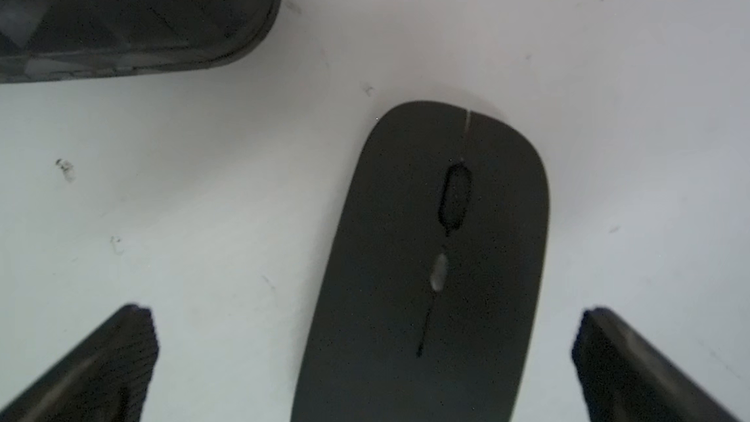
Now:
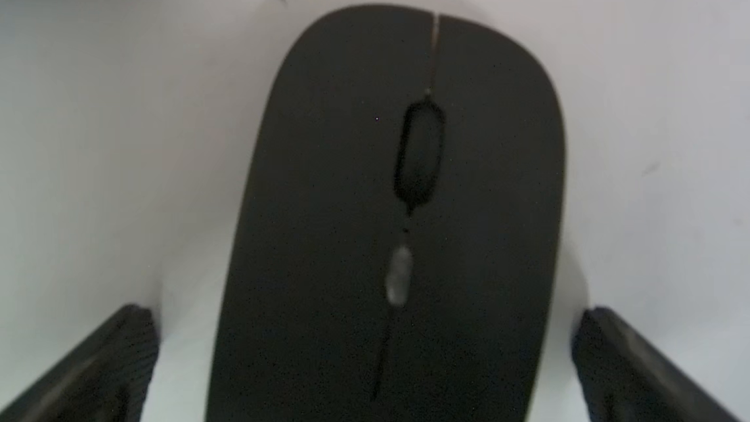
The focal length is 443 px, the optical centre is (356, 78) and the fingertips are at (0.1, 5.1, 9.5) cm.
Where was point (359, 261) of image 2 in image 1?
[412, 263]
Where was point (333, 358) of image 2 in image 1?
[391, 327]
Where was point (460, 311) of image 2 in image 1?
[475, 303]
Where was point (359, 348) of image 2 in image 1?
[410, 319]
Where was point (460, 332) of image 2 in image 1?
[474, 317]
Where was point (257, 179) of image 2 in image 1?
[351, 205]
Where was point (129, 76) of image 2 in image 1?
[264, 135]
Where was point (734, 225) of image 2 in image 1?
[672, 276]
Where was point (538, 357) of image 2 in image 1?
[527, 345]
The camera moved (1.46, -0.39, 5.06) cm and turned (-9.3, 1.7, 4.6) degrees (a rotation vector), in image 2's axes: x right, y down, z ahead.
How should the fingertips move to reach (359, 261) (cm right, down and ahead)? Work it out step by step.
Match in image 1: (412, 263)
Lens distortion: small
With the camera's turn undone = (412, 263) rotated by (9.3, -1.7, -4.6) degrees = (407, 179)
Disparity in y = 179 - 261 = -82 px
Pixels from centre = 179 - 78 = 101 px
Depth = (focal length × move down - pixels from centre × move ahead) / disparity = (443 × (-0.39) - 101 × 5.06) / (-82) = (-172.77 - 511.06) / (-82) = -683.83 / (-82) = 8.3 cm
Right of the camera ≈ 0.1 cm
Down from the camera ≈ 3.2 cm
Offset = (right, down, depth) - fingertips = (0.1, 3.2, 8.3) - (0.1, 5.1, 9.5) = (0.0, -1.9, -1.2) cm
Between the fingers? no
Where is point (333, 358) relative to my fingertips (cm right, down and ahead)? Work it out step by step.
Match in image 1: (391, 327)
Lens distortion: small
With the camera's turn undone = (391, 327) rotated by (9.3, -1.7, -4.6) degrees = (391, 236)
Disparity in y = 236 - 358 = -122 px
Pixels from centre = 236 - 78 = 158 px
Depth = (focal length × move down - pixels from centre × move ahead) / disparity = (443 × (-0.39) - 158 × 5.06) / (-122) = (-172.77 - 799.48) / (-122) = -972.25 / (-122) = 8.0 cm
Right of the camera ≈ -0.4 cm
Down from the camera ≈ 4.7 cm
Offset = (right, down, depth) - fingertips = (-0.4, 4.7, 8.0) - (0.1, 5.1, 9.5) = (-0.5, -0.4, -1.5) cm
Between the fingers? maybe
